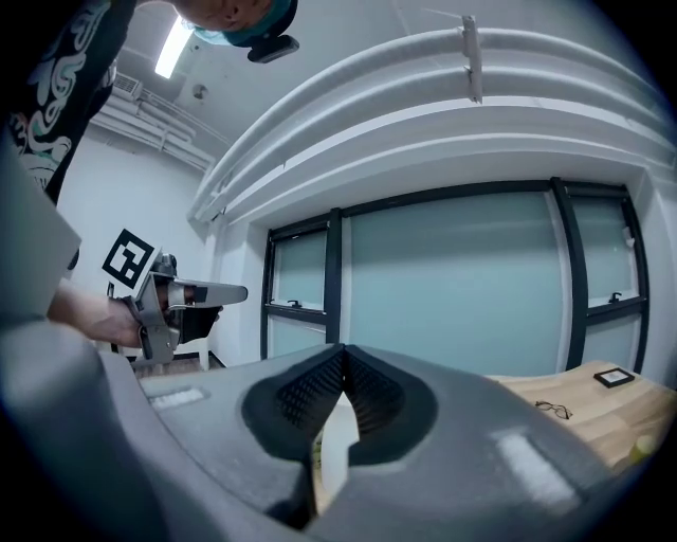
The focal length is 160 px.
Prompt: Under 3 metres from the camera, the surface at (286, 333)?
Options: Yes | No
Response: Yes

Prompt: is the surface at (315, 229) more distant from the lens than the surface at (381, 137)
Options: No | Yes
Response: Yes

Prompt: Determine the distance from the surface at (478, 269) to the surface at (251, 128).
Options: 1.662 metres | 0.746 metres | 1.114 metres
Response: 1.662 metres

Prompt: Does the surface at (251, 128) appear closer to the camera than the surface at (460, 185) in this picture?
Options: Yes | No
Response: Yes

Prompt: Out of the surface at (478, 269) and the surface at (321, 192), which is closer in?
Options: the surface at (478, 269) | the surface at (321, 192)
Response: the surface at (478, 269)

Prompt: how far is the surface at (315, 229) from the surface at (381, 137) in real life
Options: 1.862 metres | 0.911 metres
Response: 0.911 metres

